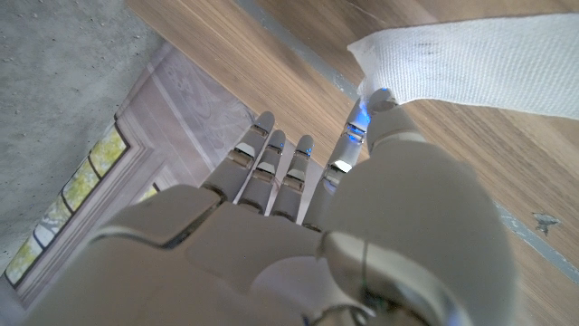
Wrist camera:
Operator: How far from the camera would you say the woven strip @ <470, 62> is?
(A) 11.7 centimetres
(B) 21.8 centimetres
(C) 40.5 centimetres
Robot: A
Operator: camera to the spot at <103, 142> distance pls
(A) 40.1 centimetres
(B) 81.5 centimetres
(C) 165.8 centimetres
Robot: A
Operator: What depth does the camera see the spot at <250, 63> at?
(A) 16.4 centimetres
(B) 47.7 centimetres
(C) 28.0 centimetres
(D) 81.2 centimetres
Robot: C
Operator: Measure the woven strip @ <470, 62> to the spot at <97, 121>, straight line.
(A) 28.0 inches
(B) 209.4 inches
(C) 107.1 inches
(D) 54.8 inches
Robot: A
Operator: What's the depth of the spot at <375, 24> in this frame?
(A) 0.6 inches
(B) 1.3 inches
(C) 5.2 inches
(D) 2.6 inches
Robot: C
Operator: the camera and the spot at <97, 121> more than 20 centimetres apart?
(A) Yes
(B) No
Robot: A
